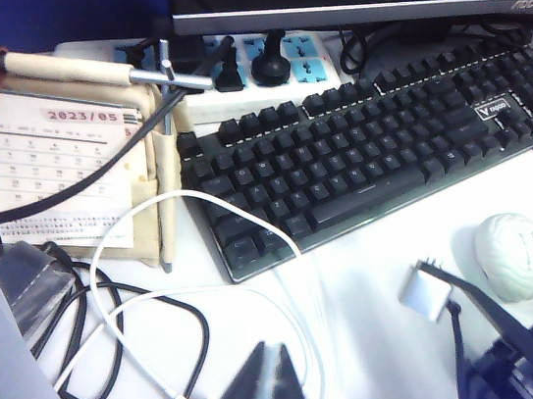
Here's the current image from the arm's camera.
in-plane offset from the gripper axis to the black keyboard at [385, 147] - Right: 71 mm, down: 100 mm
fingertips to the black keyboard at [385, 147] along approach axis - 305 mm
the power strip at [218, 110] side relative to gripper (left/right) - Left
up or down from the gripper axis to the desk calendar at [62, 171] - Down
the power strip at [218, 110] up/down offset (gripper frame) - Down: 74 mm
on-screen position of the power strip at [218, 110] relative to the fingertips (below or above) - Above
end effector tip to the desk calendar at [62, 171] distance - 257 mm
